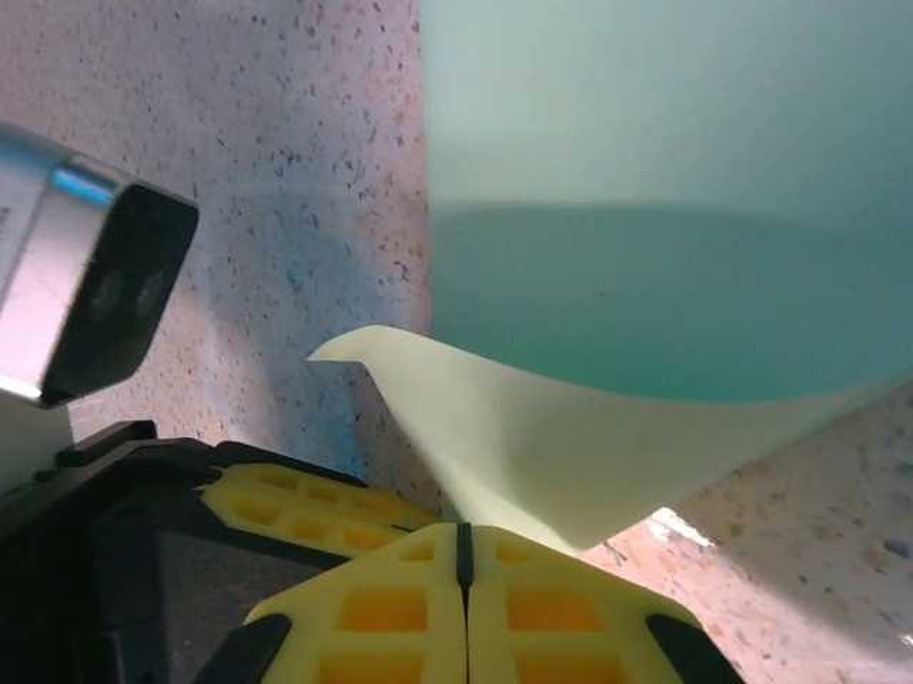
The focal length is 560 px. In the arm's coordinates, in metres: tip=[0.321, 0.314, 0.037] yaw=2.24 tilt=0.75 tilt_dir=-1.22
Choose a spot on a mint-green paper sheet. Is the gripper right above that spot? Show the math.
Mint-green paper sheet: pixel (671, 181)
Spot straight below the gripper: (538, 505)
Offset right in the picture ≈ 0.019 m
Offset up in the picture ≈ 0.061 m
Picture right, in the arm's axes = (cos(yaw), sin(yaw)) = (cos(2.24), sin(2.24)) = (-0.620, 0.784)
Picture up, in the arm's axes = (-sin(yaw), cos(yaw)) = (-0.784, -0.620)
Move = offset right × picture right + offset up × picture up = 0.019 × (-0.620, 0.784) + 0.061 × (-0.784, -0.620) = (-0.060, -0.023) m
Target = tip + move = (0.321, 0.314) + (-0.060, -0.023) = (0.261, 0.291) m
Length of the move = √((-0.060)² + (-0.023)²) = 0.064 m
Lined up (within 0.02 m)? 0.064 ≥ 0.02, so no
